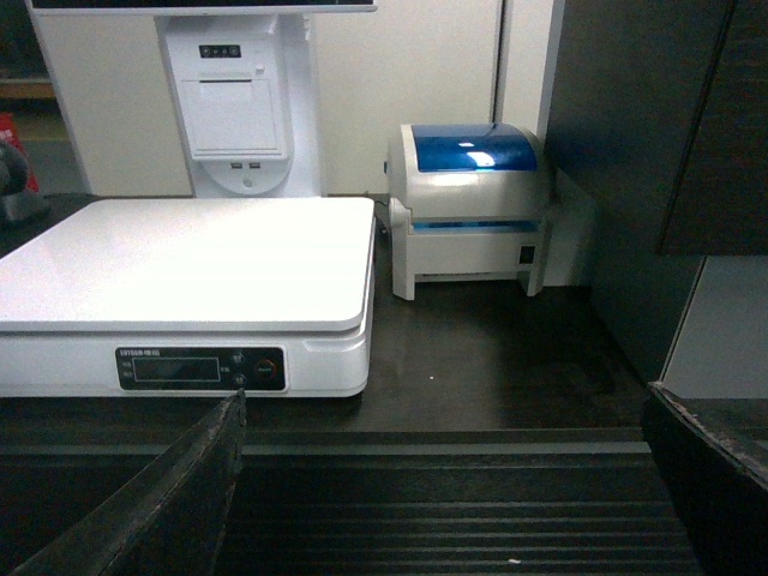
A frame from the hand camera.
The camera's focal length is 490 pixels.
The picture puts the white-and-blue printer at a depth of 19 inches.
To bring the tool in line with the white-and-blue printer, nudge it right.
